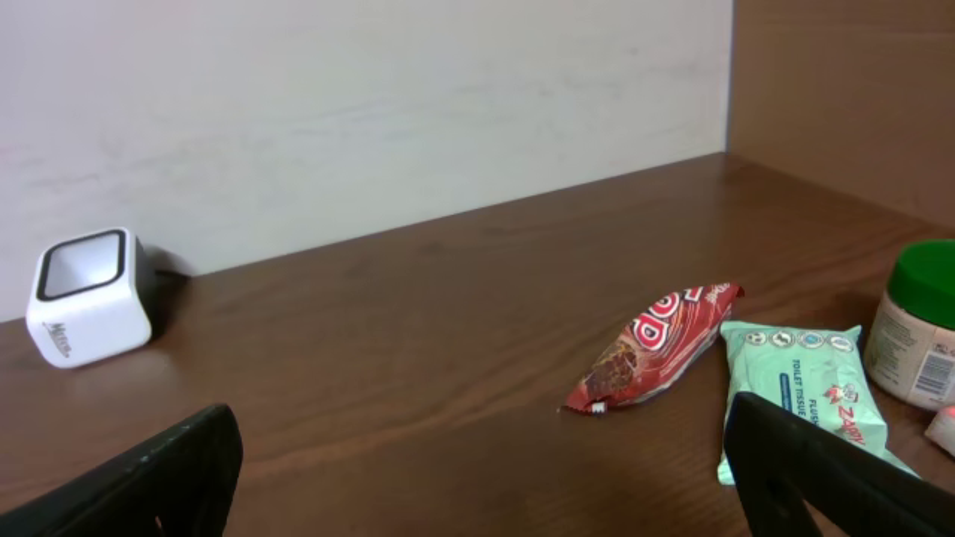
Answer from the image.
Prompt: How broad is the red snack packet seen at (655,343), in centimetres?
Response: about 4.8 cm

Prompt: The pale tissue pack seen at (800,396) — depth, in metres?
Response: about 0.281 m

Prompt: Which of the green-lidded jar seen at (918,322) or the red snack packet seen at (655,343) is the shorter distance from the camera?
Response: the green-lidded jar

